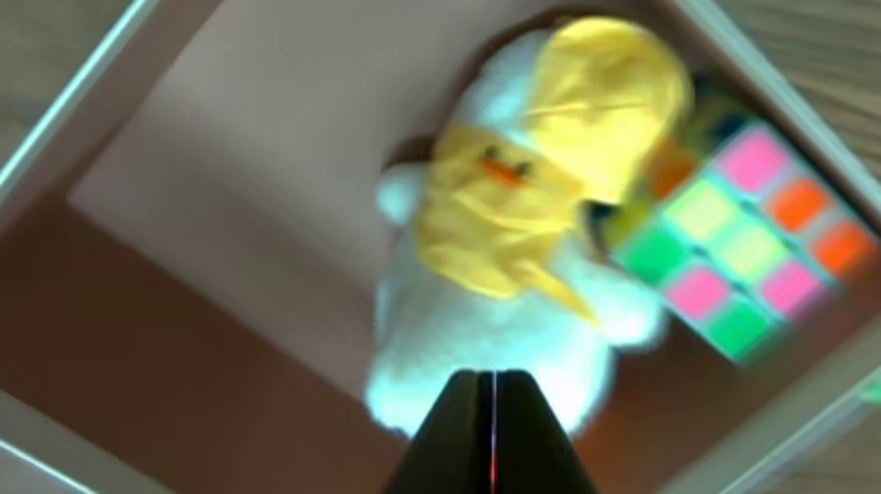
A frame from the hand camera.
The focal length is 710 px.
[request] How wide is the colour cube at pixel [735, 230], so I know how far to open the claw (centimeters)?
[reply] For the colour cube at pixel [735, 230], the width is 6.3cm.
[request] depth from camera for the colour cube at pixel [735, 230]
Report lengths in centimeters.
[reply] From the lens, the colour cube at pixel [735, 230] is about 19.8cm away.
